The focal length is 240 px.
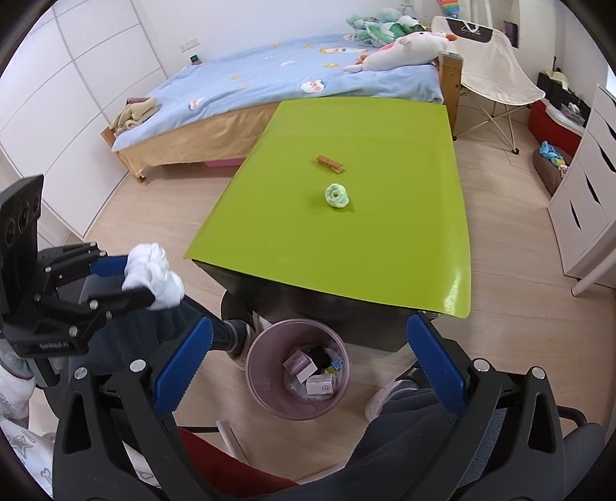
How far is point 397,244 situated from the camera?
313mm

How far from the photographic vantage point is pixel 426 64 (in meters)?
0.512

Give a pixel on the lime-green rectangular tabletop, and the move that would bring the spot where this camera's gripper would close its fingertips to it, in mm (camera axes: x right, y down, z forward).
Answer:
[346,239], offset (53, -51, 206)

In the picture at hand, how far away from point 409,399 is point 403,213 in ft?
0.850

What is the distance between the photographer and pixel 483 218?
70.7 centimetres

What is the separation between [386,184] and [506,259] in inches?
24.52

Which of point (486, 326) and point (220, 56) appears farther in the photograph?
point (220, 56)

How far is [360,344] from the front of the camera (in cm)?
59.1

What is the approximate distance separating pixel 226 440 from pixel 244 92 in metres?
1.146

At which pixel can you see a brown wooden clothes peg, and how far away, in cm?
(330, 164), 41.7 cm

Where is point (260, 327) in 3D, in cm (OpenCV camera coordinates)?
(-14.4, 23.8, 68.8)

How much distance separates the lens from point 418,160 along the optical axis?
397 millimetres

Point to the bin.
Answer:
(261, 389)

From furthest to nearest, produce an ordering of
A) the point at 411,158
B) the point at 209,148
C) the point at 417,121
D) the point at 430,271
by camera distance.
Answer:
1. the point at 209,148
2. the point at 417,121
3. the point at 411,158
4. the point at 430,271

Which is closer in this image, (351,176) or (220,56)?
(351,176)

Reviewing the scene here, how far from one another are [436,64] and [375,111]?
348 millimetres

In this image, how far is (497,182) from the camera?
77.7 cm

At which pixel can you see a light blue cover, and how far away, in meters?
(269, 76), 0.802 meters

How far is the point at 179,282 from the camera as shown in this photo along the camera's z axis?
0.157m

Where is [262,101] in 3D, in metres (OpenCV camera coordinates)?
(-0.156, -0.509, 0.690)

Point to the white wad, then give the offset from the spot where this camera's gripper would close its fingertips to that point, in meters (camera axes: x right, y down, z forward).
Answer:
(154,275), offset (-0.112, -0.018, 0.016)

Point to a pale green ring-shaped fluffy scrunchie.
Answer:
(338, 195)

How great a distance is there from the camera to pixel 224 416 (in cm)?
55.1
